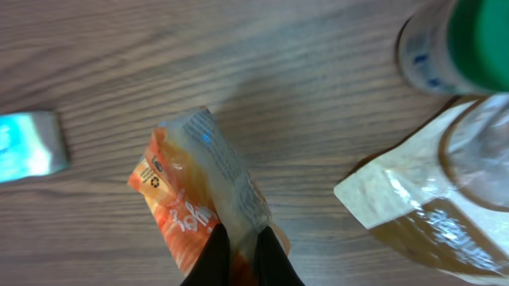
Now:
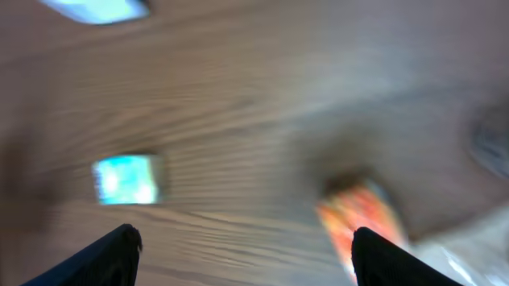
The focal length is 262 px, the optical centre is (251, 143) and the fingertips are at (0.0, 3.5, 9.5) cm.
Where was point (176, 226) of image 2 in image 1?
[90, 198]
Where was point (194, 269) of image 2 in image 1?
[120, 245]
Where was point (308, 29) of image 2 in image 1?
out of view
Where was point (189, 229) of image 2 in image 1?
[107, 199]
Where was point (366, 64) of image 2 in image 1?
out of view
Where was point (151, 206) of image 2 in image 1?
[53, 180]
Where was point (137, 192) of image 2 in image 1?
[30, 160]
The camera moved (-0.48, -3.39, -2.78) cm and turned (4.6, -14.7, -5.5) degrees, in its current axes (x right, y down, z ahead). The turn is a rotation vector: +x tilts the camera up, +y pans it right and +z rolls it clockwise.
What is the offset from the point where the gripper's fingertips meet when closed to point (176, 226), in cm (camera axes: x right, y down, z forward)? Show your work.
In image 1: (90, 198)
Lens distortion: small
With the camera's turn undone = (90, 198) rotated by (-4.6, 14.7, 5.5) degrees = (165, 202)
Shift in y = 202 − 226 = -24 px
Pixels from centre = 202 − 143 = 59 px
Depth = (focal length × move down − pixels from centre × move ahead) / shift = (262 × (-3.39) − 59 × (-2.78)) / (-24) = (-888.18 − (-164.02)) / (-24) = -724.16 / (-24) = 30.2 cm
Right of the camera = (x − centre x) × depth / focal length = (176 − 251) × 30.2 / 262 = -8.6 cm
Down from the camera = (y − centre y) × depth / focal length = (226 − 143) × 30.2 / 262 = 9.6 cm
From the fingertips = (right, down, depth) − fingertips = (-8.6, 9.6, 30.2) − (0.0, 3.5, 9.5) = (-8.6, 6.1, 20.7) cm
Between the fingers? no
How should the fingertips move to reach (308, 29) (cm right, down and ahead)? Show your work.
In image 1: out of view, so can't triangulate
Depth by eye ≈ 23.4 cm
Right of the camera ≈ 5.2 cm
Down from the camera ≈ -10.3 cm
From the fingertips = (right, down, depth) − fingertips = (5.2, -10.3, 23.4) − (0.0, 3.5, 9.5) = (5.2, -13.8, 13.9) cm
Between the fingers? no
